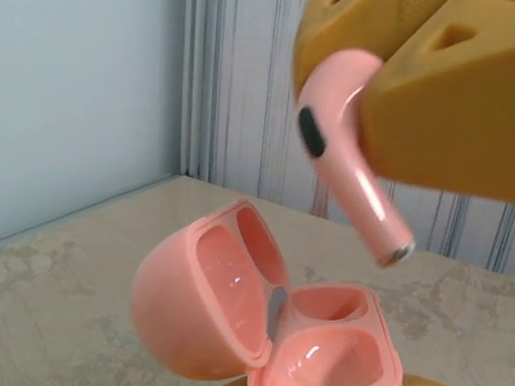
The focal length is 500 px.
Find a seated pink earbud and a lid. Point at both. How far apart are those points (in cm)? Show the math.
Seated pink earbud: pixel (328, 101), depth ≈ 7.0 cm
Lid: pixel (211, 332), depth ≈ 6.6 cm
Gap in the image plane ≈ 3.5 cm
Depth gap = 7.0 − 6.6 = 0.4 cm
Straight-line distance = √(gap in the image plane² + depth gap²) = √(3.5² + 0.4²) = 3.5 cm
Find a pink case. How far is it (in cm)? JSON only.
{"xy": [322, 381], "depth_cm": 6.9}
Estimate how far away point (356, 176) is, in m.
0.07
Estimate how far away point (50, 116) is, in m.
0.70
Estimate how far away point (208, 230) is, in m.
0.08
